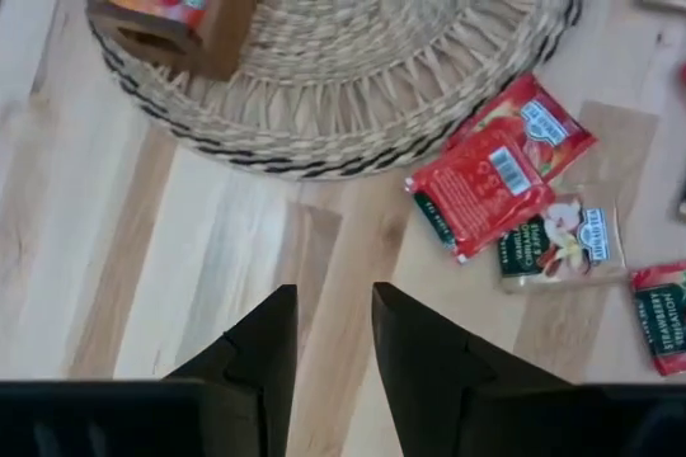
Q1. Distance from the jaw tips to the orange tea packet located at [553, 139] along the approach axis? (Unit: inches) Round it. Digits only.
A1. 7

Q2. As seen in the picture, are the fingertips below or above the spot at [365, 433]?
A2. above

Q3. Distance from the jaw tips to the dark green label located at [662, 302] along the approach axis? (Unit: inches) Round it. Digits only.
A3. 5

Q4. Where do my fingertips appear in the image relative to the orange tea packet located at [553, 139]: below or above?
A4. below

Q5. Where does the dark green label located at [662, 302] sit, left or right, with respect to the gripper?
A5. right

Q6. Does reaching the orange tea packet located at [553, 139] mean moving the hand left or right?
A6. right

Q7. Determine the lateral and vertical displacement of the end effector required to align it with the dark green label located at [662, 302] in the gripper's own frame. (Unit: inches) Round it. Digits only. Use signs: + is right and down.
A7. 8, 3

